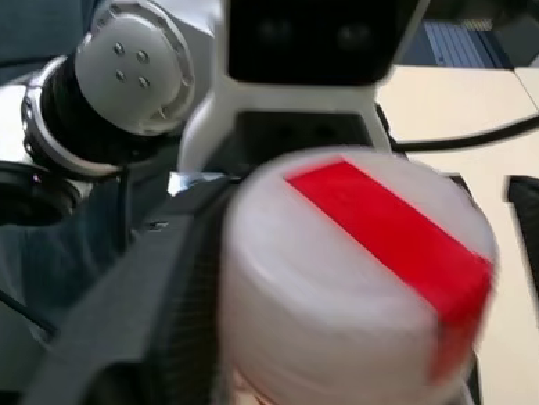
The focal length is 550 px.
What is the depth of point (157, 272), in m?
0.068
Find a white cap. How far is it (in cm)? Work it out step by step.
Position in the image: (359, 260)
Opposite edges: (223, 261), (480, 320)
Size in pixels = sqrt((480 - 223)**2 + (320 - 261)**2) = 264 px
Real size ~ 3.9 cm
Distance from the camera = focal length * real size / size in pixels = 550 * 3.9 / 264 = 8.1 cm
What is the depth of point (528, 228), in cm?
9.1
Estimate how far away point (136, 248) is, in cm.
7.3
